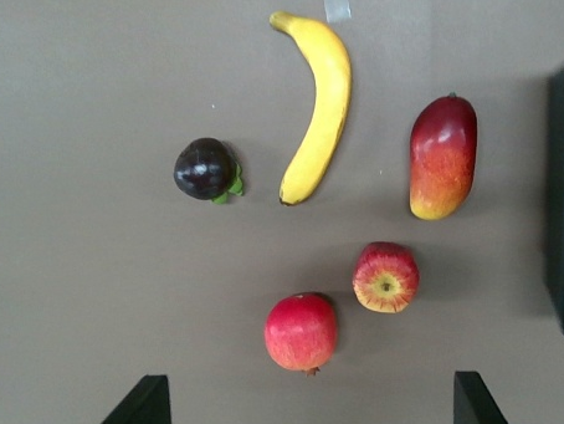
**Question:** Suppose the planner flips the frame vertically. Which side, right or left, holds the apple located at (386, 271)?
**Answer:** right

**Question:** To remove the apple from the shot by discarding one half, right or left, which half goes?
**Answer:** right

